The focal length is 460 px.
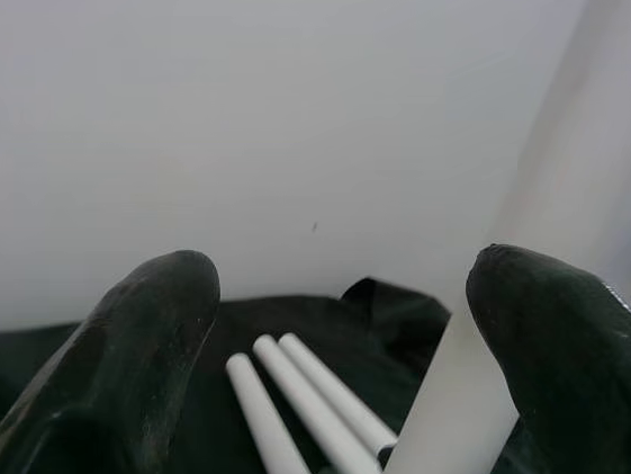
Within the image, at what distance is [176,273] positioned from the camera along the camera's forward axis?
0.084 meters

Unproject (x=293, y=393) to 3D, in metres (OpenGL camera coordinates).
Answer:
(-0.024, -0.161, -0.468)

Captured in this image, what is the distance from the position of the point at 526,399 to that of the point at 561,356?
12 mm

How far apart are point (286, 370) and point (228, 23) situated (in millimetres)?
368

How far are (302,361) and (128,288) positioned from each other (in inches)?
18.46

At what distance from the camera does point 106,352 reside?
61 millimetres

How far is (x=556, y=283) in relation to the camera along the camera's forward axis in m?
0.077

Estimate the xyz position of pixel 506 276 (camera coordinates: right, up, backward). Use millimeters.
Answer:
(35, -7, -85)

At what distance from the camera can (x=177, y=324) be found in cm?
7.3

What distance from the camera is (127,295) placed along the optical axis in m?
0.073

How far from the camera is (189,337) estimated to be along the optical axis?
0.251 ft

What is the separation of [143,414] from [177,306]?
19 mm

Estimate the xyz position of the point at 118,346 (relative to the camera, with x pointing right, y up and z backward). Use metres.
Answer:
(-0.027, -0.015, -0.062)

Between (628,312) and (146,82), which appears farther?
(146,82)

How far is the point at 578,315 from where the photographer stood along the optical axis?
0.226ft

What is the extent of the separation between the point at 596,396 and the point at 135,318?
0.215ft

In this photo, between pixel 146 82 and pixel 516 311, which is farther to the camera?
pixel 146 82

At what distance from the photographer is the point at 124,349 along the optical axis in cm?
6.2

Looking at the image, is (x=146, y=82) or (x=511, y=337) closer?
(x=511, y=337)

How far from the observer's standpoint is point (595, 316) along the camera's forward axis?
67mm

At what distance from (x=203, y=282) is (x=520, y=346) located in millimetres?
58
